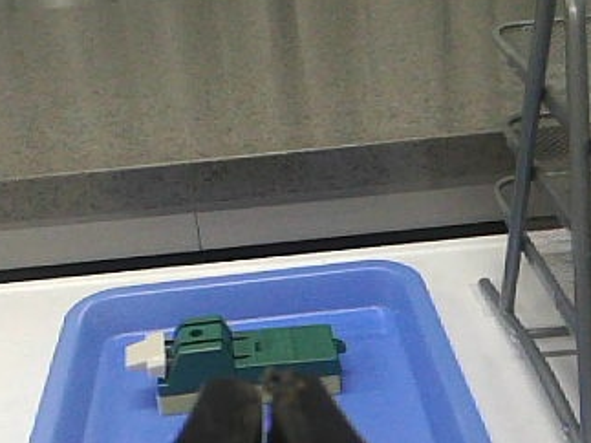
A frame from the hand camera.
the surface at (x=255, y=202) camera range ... 75cm
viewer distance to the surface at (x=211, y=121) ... 80cm
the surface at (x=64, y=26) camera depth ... 119cm
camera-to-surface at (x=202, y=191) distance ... 74cm
